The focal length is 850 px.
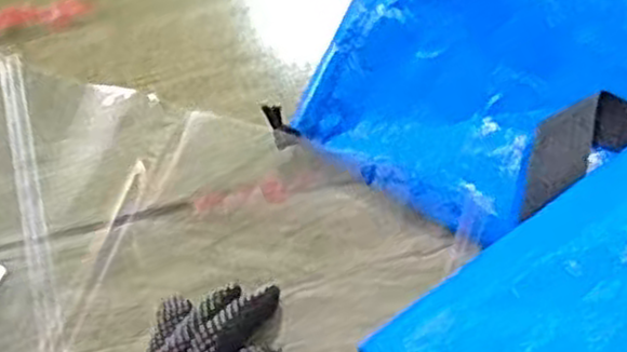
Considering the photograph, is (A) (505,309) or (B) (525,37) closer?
(A) (505,309)

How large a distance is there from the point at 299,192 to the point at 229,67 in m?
0.09

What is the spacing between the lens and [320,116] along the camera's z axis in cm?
47.5

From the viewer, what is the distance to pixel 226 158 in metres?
0.49

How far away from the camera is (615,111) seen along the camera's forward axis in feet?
1.56

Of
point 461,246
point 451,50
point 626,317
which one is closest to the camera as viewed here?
point 626,317

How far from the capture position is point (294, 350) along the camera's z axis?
1.436 ft

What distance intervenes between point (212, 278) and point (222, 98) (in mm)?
110

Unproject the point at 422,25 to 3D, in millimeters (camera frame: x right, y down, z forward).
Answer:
(64, -89, 500)

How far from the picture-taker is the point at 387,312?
44.4 cm

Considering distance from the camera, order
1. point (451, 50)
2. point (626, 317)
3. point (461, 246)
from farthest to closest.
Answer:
point (451, 50)
point (461, 246)
point (626, 317)

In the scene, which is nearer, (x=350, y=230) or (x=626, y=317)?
(x=626, y=317)

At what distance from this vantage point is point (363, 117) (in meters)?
0.48

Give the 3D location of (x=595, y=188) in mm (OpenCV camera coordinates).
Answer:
(131, 6, 398)

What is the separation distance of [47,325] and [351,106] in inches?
7.89

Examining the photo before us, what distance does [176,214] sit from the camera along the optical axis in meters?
0.47

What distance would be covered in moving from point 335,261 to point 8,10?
271 mm

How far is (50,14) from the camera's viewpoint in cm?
54.1

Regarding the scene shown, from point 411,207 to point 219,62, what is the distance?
5.83 inches

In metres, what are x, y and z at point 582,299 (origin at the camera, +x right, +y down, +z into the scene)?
(0.114, 0.052, 0.364)

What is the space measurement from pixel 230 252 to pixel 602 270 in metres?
0.19

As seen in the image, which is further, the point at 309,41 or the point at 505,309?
the point at 309,41

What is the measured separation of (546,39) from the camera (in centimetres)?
49.6
